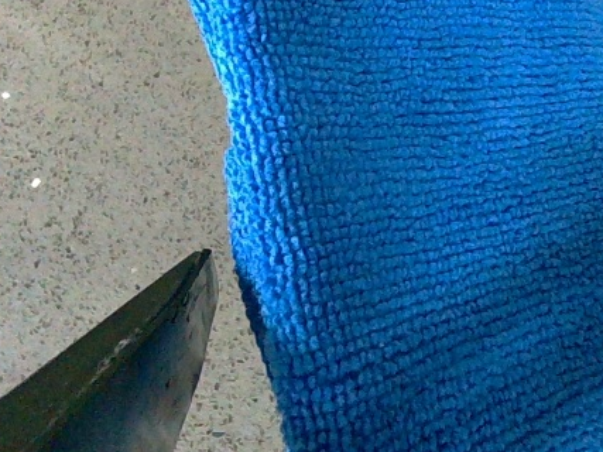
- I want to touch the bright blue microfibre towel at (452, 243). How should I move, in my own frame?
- 0.2 cm right, 1.0 cm up, 0.3 cm back
